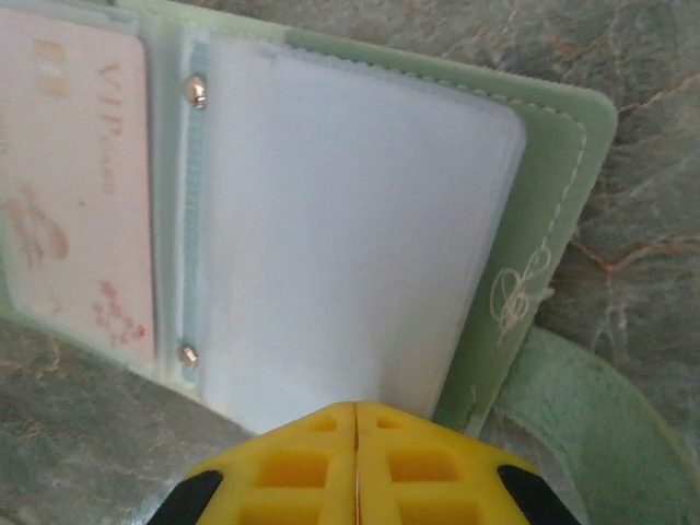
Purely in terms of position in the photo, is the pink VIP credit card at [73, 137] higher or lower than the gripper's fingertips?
higher
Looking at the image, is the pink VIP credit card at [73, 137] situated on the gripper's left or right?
left
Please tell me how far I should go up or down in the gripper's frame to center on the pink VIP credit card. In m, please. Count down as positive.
-0.054
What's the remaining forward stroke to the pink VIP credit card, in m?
0.037
